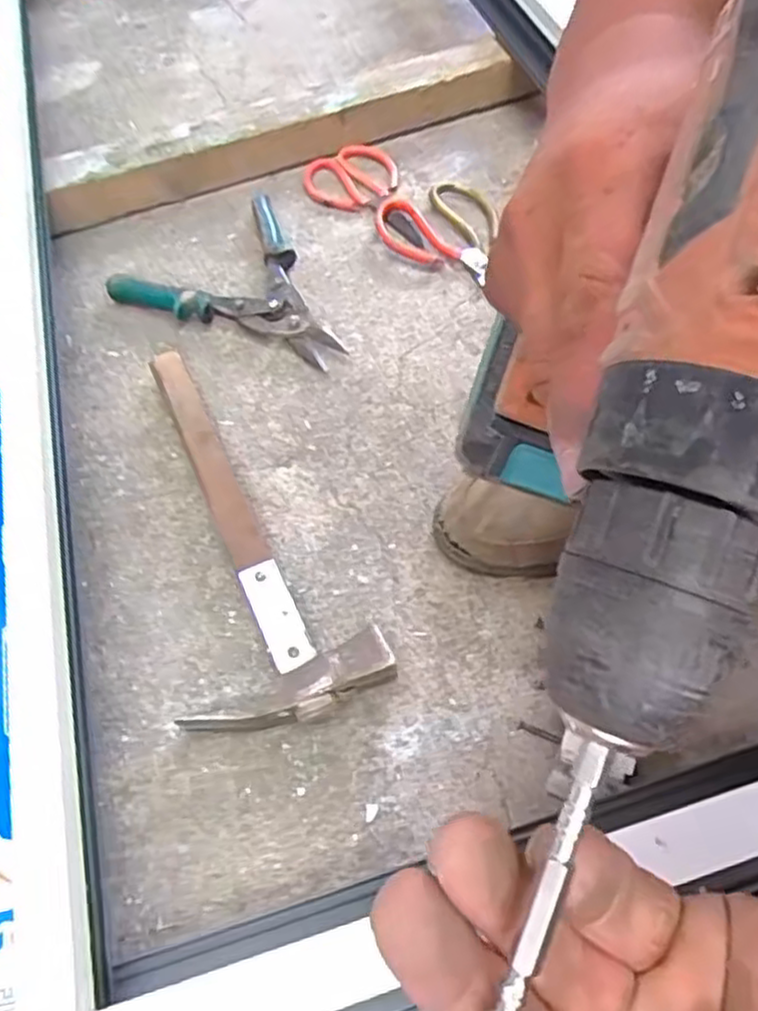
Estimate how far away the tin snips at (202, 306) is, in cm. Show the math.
Edges: (256, 194), (346, 353)
Physical size ≈ 16.0 cm
Size in the image = √((346 - 256)² + (353 - 194)²) = 183 px
Focal length ≈ 710 px
Distance = focal length · physical size / size in the image = 710 · 16.0 / 183 = 62.1 cm
